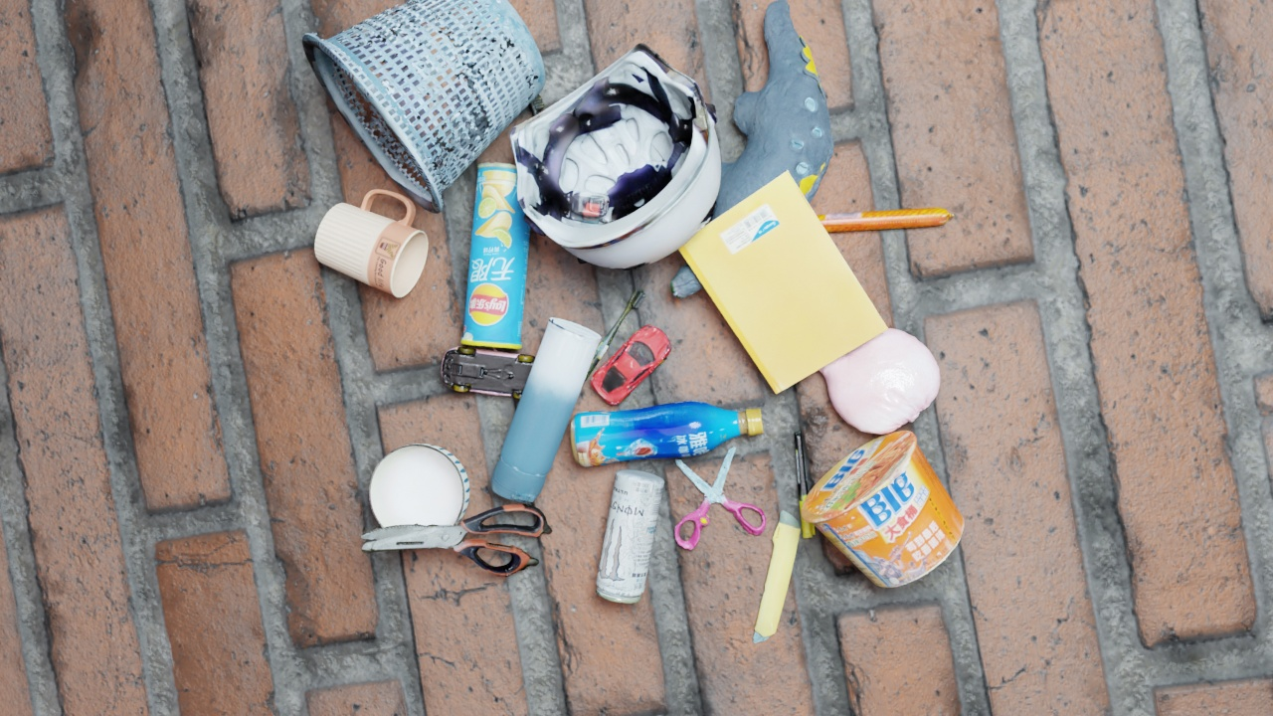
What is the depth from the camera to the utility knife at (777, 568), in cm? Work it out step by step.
Edge pixels: (788, 512), (762, 642)
Actual span across the line of sight ≈ 15.5 cm
Span in the image = sqrt((788 - 762)^2 + (642 - 512)^2) = 133 px
Focal length ≈ 910 px
Distance from the camera = focal length * actual span / span in the image = 910 * 15.5 / 133 = 106.1 cm
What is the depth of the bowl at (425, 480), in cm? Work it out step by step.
Edge pixels: (369, 485), (469, 485)
Actual span across the line of sight ≈ 12.0 cm
Span in the image = 469 - 369 = 100 px
Distance from the camera = focal length * actual span / span in the image = 910 * 12.0 / 100 = 109.2 cm
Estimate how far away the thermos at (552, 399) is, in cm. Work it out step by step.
Edge pixels: (576, 322), (509, 500)
Actual span across the line of sight ≈ 22.1 cm
Span in the image = sqrt((576 - 509)^2 + (500 - 322)^2) = 190 px
Distance from the camera = focal length * actual span / span in the image = 910 * 22.1 / 190 = 105.8 cm
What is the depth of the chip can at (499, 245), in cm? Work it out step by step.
Edge pixels: (504, 162), (491, 348)
Actual span across the line of sight ≈ 21.9 cm
Span in the image = sqrt((504 - 491)^2 + (348 - 162)^2) = 186 px
Distance from the camera = focal length * actual span / span in the image = 910 * 21.9 / 186 = 107.1 cm
